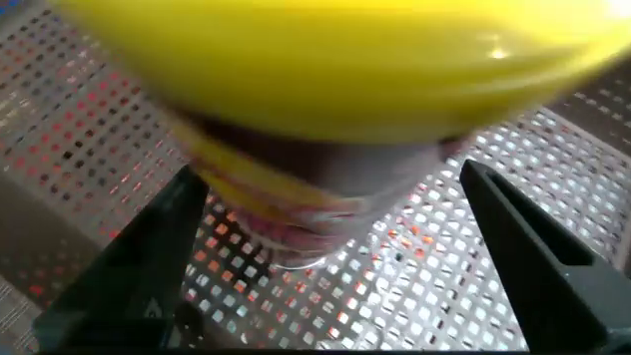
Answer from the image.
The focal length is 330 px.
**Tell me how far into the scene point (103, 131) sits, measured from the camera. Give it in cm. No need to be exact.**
26 centimeters

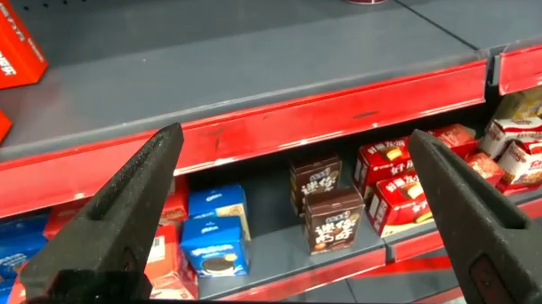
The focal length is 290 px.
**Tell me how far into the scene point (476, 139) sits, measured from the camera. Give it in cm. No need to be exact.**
64 centimeters

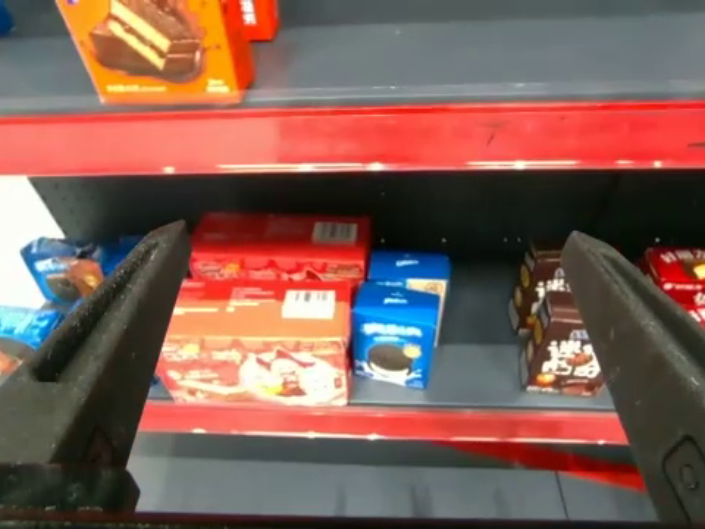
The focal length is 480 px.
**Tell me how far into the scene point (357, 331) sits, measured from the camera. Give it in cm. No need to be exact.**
58 centimeters

